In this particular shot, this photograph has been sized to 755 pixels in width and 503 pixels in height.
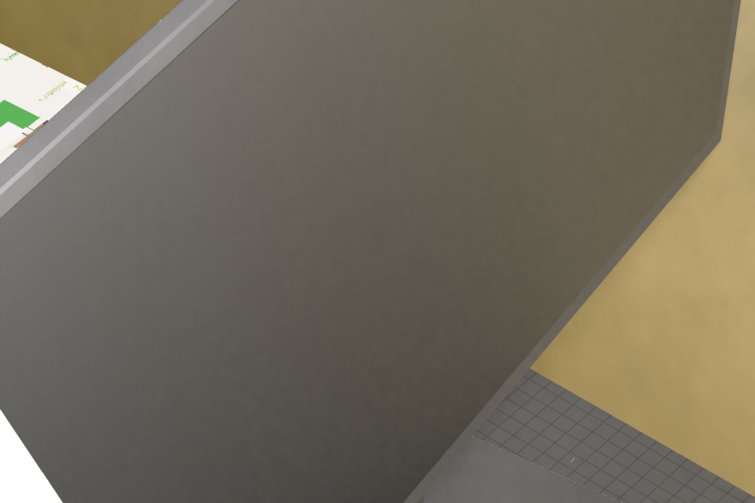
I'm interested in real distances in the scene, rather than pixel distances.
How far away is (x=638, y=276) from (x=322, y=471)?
0.428m

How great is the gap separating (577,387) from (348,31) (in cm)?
62.4

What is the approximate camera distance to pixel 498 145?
4.004ft

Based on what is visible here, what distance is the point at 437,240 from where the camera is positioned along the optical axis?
3.940ft

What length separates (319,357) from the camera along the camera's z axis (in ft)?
3.743

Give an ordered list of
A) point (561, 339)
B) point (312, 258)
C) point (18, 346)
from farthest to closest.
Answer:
1. point (561, 339)
2. point (312, 258)
3. point (18, 346)

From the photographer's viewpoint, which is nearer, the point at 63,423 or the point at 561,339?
the point at 63,423

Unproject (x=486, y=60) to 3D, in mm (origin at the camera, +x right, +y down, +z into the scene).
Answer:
(40, -70, 1177)

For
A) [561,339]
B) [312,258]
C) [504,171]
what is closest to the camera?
[312,258]

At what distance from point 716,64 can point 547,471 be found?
7.74 inches

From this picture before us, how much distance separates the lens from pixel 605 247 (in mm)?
1383

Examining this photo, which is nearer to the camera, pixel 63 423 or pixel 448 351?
pixel 63 423

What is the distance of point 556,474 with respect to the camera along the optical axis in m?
1.399

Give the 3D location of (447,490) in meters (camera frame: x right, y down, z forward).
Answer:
(0.030, 0.103, 1.389)

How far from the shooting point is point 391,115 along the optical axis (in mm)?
1116

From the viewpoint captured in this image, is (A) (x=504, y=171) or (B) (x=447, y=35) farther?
(A) (x=504, y=171)

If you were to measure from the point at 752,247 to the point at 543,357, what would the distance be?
178 mm

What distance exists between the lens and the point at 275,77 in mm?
1020

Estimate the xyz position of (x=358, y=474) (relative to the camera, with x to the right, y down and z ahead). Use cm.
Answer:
(-0.7, 8.5, 121.9)

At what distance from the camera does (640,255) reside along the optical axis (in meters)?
1.572

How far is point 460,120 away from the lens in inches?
46.30

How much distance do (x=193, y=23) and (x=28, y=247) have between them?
9.0 cm

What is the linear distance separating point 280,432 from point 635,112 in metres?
0.287
